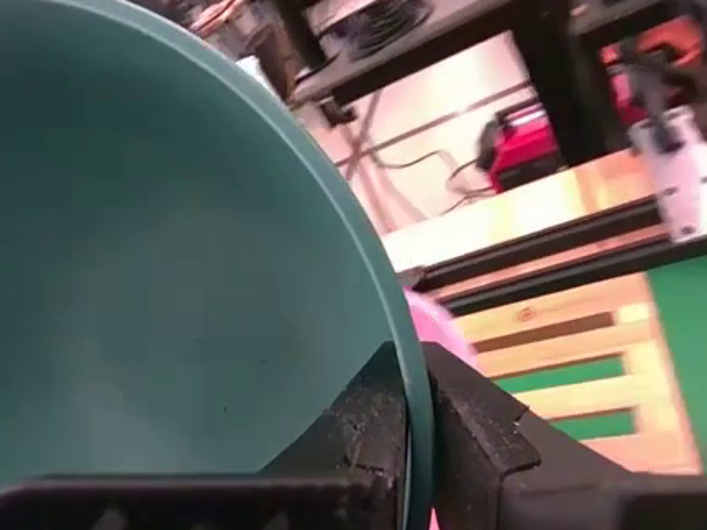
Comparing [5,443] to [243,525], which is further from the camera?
[5,443]

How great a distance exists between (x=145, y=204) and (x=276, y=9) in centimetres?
83.8

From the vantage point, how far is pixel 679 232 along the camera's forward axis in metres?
0.436

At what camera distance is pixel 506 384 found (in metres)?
0.249

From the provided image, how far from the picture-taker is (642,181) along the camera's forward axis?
0.517 meters

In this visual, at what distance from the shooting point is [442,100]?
2884 millimetres

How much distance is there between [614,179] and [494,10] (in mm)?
328

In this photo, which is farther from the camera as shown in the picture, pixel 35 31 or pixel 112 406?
pixel 112 406

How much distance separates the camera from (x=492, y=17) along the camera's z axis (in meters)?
0.734

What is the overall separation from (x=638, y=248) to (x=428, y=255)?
0.233 metres

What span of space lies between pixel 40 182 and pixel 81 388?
56mm

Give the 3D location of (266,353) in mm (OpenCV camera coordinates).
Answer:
(-21, 22, 132)

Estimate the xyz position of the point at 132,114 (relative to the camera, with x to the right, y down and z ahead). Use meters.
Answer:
(-0.046, -0.031, 0.111)

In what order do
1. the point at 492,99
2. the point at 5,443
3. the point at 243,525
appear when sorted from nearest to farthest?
the point at 243,525
the point at 5,443
the point at 492,99

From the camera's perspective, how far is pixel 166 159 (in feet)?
0.387

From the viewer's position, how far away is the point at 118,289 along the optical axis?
0.456 feet

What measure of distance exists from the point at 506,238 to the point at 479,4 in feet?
1.214

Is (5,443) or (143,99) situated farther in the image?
(5,443)

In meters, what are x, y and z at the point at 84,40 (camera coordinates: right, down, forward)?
(-0.049, -0.041, 0.097)

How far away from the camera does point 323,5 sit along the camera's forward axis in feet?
3.118

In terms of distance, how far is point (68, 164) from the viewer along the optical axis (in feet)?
0.405

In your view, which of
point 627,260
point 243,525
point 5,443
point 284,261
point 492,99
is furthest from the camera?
point 492,99

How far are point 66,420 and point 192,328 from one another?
4.5cm
